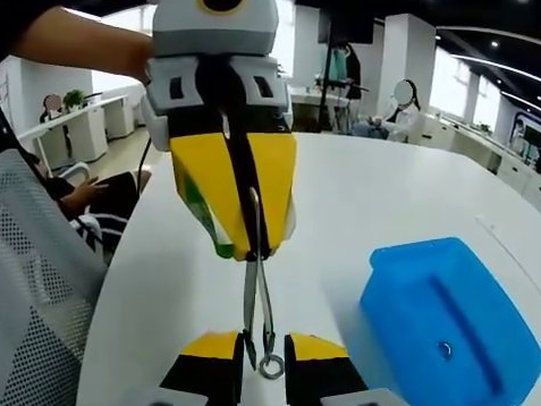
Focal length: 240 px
Query: the depth at the washer @ column 272, row 368?
a: 0.133 m
b: 1.034 m
c: 0.264 m
d: 0.523 m
Result: a
Query: distance camera the surface at column 430, row 121
a: 1.771 m
b: 2.778 m
Result: b
Query: Give the depth of the surface at column 328, row 75 relative to the camera.
a: 7.376 m
b: 3.439 m
c: 1.603 m
Result: c
